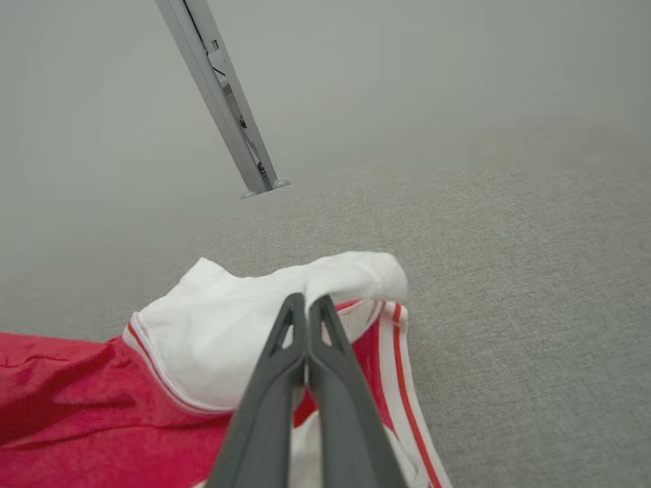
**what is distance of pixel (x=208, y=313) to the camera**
141mm

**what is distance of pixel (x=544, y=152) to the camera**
338mm

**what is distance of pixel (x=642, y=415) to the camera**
153mm

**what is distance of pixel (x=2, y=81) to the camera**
533mm

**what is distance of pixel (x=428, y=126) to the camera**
660mm

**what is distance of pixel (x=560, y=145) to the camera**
345mm

